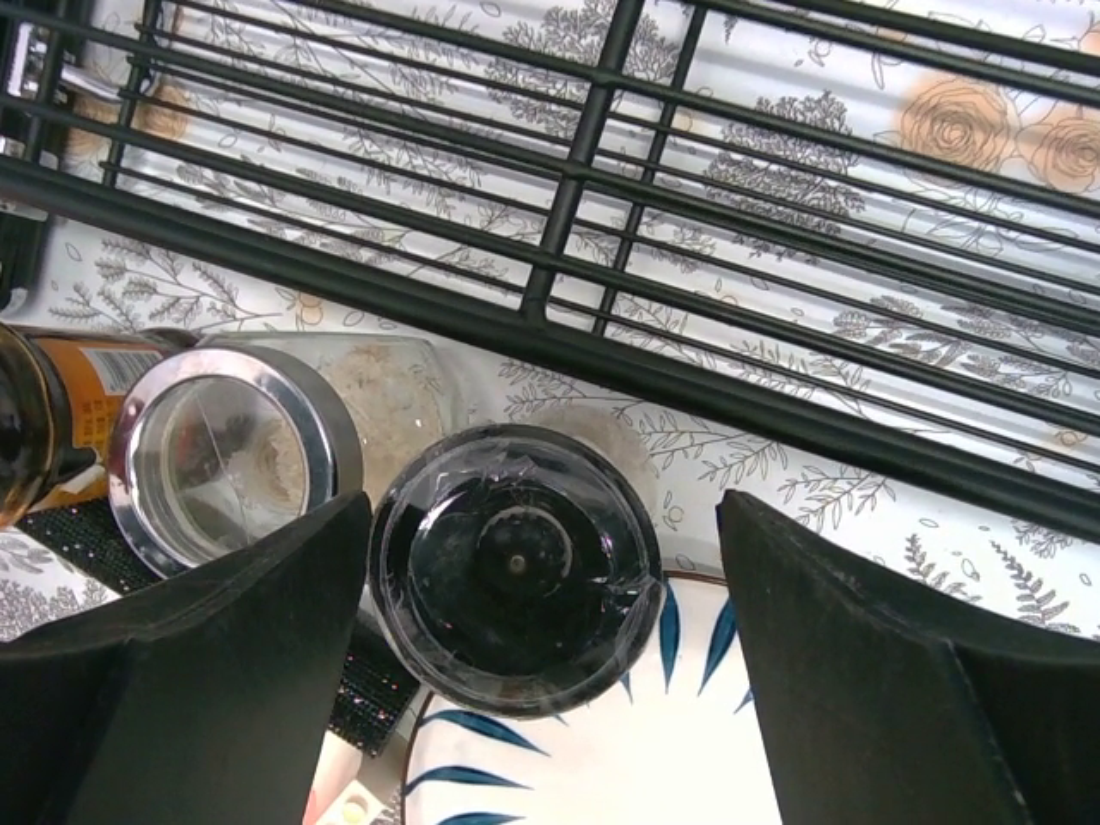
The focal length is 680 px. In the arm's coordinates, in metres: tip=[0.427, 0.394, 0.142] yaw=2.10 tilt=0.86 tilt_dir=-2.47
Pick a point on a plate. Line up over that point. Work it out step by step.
Plate: at (666, 748)
Where the gripper would land: (544, 506)
Error right in the picture: about 0.028 m
Error up in the picture: about -0.113 m
Picture right, in the arm's axes = (cos(yaw), sin(yaw)) = (cos(2.10), sin(2.10)) = (-0.505, 0.863)
Picture up, in the arm's axes = (-sin(yaw), cos(yaw)) = (-0.863, -0.505)
Move = error right * picture right + error up * picture up = 0.028 * (-0.505, 0.863) + (-0.113) * (-0.863, -0.505) = (0.083, 0.081) m
New position = tip + move = (0.427, 0.394) + (0.083, 0.081) = (0.510, 0.475) m
Length of the move = sqrt(0.083^2 + 0.081^2) = 0.116 m
Lined up already (within 0.02 m)? 0.116 >= 0.02, so no
